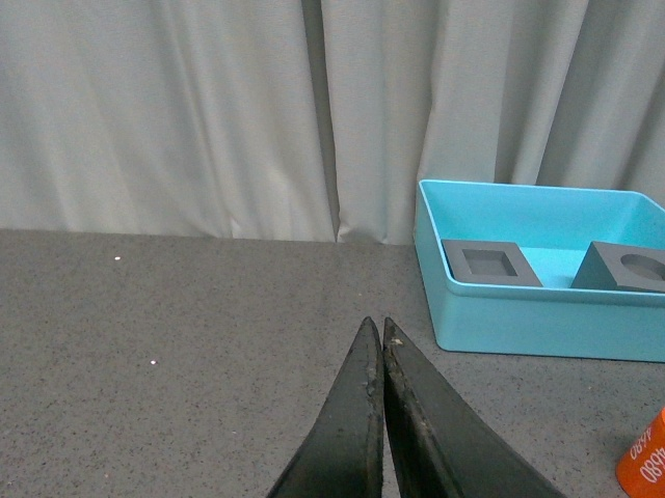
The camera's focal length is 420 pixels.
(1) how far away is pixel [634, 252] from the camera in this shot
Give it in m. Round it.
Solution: about 0.49m
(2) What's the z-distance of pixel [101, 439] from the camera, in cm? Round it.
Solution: about 36cm
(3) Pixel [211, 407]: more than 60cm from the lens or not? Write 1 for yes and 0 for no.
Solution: 0
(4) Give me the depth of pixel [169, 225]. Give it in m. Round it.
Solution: about 0.64m
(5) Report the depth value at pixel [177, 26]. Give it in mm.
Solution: about 498mm
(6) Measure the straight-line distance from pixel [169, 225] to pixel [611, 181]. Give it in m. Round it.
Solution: about 0.68m
